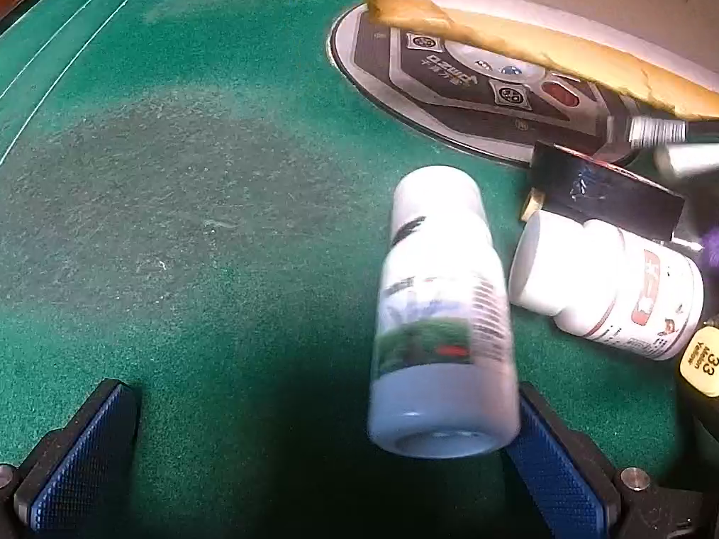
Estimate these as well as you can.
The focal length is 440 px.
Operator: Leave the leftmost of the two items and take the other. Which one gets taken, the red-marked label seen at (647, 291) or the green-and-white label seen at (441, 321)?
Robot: the red-marked label
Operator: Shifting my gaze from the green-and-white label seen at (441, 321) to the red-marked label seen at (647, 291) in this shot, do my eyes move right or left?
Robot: right
